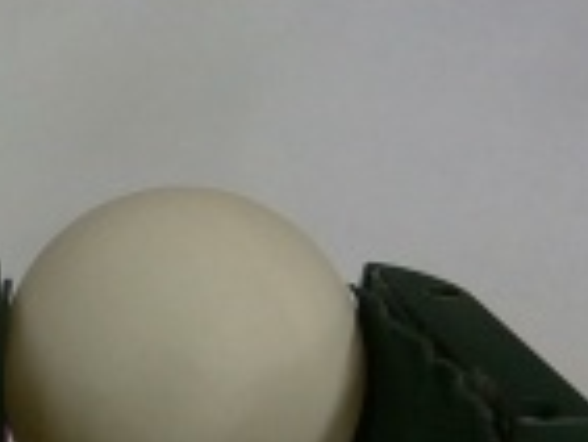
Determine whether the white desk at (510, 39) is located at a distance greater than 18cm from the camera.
Yes
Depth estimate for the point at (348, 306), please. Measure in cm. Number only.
10.3
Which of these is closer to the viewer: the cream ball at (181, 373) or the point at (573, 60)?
cream ball at (181, 373)
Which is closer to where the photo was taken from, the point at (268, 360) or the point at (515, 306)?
point at (268, 360)
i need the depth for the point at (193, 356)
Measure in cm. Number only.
8.9
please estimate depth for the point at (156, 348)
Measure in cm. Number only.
8.9
